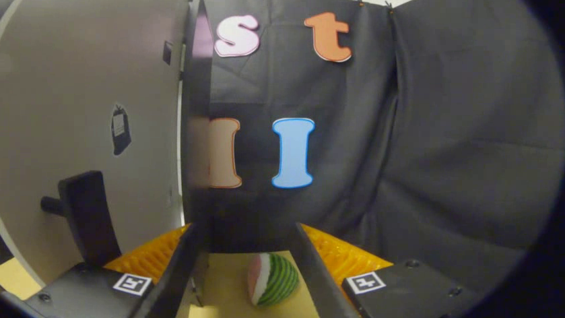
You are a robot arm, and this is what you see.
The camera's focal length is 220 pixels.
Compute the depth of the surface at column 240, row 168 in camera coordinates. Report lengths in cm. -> 80.1 cm
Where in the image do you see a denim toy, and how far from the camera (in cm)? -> This photo doesn't show any denim toy.
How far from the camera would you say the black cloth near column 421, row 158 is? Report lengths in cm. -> 67.2 cm
